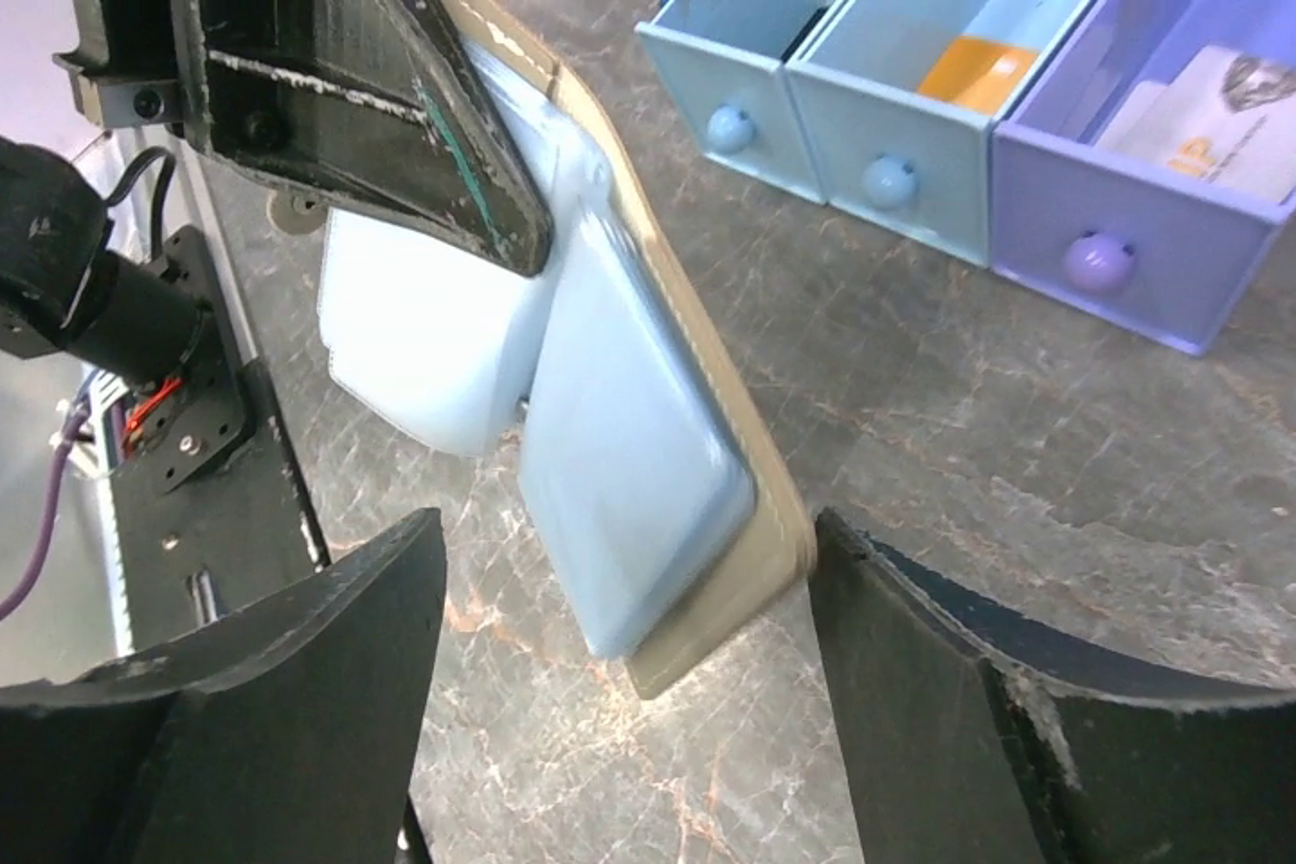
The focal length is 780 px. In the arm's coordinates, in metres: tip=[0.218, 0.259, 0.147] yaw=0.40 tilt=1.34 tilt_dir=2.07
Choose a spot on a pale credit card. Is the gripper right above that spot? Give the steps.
Pale credit card: pixel (1235, 126)
Where the gripper would land: (626, 521)
Offset right in the image ~ 0.170 m
Offset up in the image ~ 0.158 m
Image right, in the arm's axes = (cos(yaw), sin(yaw)) = (cos(0.40), sin(0.40)) = (0.921, 0.389)
Image up, in the arm's axes = (-sin(yaw), cos(yaw)) = (-0.389, 0.921)
Move = offset right * image right + offset up * image up = 0.170 * (0.921, 0.389) + 0.158 * (-0.389, 0.921) = (0.095, 0.212) m
Goal = tip + move = (0.218, 0.259) + (0.095, 0.212) = (0.313, 0.471) m
Distance to move = sqrt(0.095**2 + 0.212**2) = 0.232 m
Lined up (within 0.02 m)? 0.232 >= 0.02, so no
